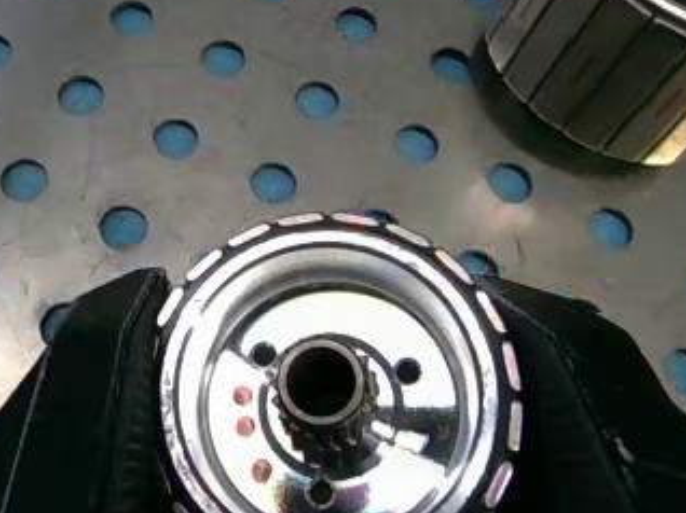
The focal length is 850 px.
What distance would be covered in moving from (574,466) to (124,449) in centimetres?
3.8

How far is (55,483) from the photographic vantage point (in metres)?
0.06

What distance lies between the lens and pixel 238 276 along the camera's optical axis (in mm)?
89

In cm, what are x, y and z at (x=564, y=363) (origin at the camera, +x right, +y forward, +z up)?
(2.0, 8.1, -1.0)

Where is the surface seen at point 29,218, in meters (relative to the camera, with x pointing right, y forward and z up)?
(-0.043, 0.112, 0.005)

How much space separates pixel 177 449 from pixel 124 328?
13mm

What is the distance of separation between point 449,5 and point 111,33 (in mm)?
55

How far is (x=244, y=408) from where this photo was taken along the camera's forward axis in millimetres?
85

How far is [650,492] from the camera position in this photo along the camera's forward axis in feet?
0.22

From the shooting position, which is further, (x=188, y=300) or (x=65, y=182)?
(x=65, y=182)

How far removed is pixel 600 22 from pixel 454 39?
0.03m

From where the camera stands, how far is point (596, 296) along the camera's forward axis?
0.13 metres

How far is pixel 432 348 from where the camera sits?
8.8 centimetres

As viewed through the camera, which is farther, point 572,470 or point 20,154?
point 20,154

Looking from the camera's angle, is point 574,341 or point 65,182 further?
point 65,182

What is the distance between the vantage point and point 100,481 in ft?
0.21

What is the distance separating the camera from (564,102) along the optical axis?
0.408 ft
